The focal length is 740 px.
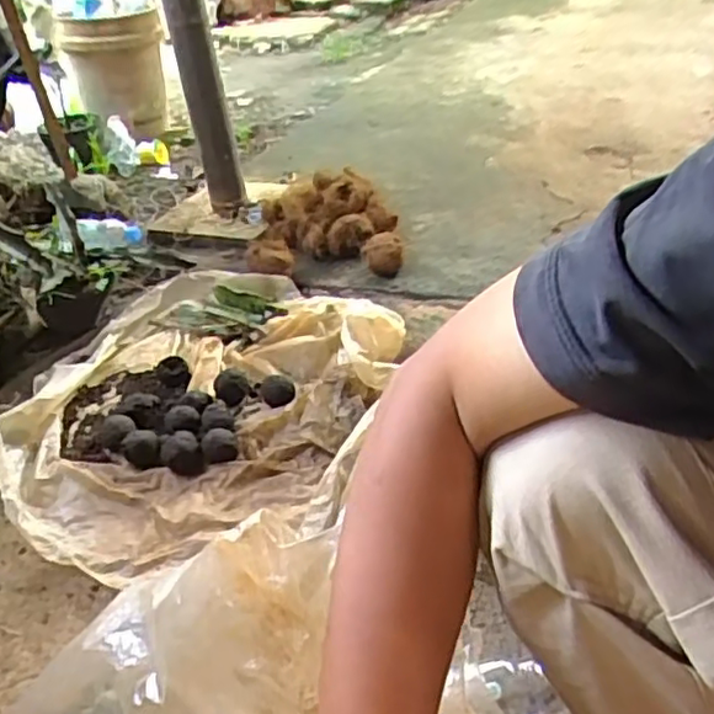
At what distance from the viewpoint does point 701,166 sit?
0.266m

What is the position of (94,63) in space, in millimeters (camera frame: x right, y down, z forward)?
(-777, -868, 2186)

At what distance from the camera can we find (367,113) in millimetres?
2328

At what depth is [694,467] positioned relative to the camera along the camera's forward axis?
0.979 feet

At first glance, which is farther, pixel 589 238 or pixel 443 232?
pixel 443 232

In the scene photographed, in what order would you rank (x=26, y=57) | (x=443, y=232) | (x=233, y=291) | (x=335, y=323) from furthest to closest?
1. (x=26, y=57)
2. (x=443, y=232)
3. (x=233, y=291)
4. (x=335, y=323)

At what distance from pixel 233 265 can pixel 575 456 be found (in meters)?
1.321

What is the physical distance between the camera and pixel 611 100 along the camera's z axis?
210.4 cm

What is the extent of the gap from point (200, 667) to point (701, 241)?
1.360 ft

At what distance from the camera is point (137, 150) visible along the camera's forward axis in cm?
223.9

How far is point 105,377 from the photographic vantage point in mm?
1265

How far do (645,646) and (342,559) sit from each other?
0.452 feet

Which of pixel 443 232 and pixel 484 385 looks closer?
pixel 484 385

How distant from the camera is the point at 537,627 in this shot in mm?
338

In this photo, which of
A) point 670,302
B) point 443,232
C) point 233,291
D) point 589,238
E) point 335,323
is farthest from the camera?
point 443,232

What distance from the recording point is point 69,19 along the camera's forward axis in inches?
84.35

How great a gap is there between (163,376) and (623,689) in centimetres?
97.0

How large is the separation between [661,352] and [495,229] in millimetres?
1275

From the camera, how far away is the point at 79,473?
1016mm

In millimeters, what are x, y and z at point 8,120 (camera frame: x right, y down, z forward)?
(-992, -674, 2101)

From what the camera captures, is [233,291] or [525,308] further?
[233,291]

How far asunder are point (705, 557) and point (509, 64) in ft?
8.351

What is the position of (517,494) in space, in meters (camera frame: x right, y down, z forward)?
(0.070, 0.060, 0.320)
